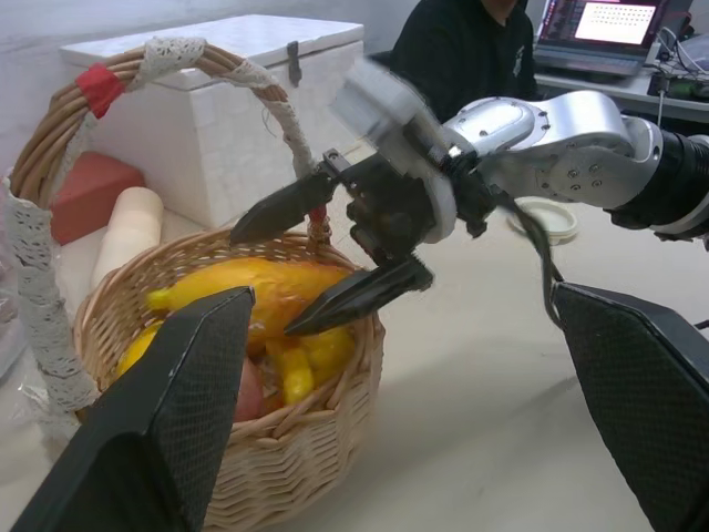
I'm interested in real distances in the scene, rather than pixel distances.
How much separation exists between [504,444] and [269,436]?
0.185 metres

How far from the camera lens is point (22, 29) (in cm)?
55.7

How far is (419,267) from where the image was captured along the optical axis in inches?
9.34

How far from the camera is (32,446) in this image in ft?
1.011

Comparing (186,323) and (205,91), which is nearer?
(186,323)

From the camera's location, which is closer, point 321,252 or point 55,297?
point 55,297

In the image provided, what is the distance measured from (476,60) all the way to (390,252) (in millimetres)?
893

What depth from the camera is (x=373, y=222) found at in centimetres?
23.8

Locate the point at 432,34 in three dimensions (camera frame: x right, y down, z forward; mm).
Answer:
(180, -508, 931)

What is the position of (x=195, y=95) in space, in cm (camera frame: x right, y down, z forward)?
(-16.6, -18.8, 46.8)

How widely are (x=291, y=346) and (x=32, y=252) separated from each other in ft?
0.450

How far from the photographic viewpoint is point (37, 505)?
49 mm

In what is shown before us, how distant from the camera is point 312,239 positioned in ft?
1.019

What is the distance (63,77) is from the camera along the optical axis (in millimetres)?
604

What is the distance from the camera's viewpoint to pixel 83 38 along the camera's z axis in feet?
2.024

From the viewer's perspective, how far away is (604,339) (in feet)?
0.265

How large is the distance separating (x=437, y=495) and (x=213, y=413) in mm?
253

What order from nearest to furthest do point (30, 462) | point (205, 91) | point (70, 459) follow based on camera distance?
1. point (70, 459)
2. point (30, 462)
3. point (205, 91)

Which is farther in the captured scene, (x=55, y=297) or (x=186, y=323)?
(x=55, y=297)

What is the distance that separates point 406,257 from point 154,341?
0.585 feet

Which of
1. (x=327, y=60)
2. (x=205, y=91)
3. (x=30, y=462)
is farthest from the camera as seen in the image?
(x=327, y=60)

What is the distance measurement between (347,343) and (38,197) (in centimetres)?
16.7

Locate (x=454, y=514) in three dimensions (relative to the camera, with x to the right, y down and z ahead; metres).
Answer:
(0.066, 0.154, 0.271)
